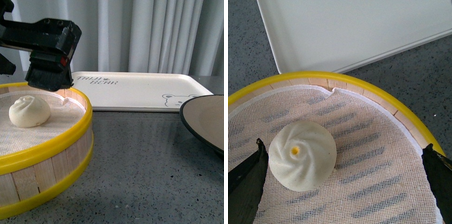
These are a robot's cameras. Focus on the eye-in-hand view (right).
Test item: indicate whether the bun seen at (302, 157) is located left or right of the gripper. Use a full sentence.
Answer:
The bun seen at (302, 157) lies to the gripper's left.
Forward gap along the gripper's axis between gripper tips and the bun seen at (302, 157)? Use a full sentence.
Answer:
Projected onto the approach axis, the distance from the fingertips to the bun seen at (302, 157) comes to 1.1 in.
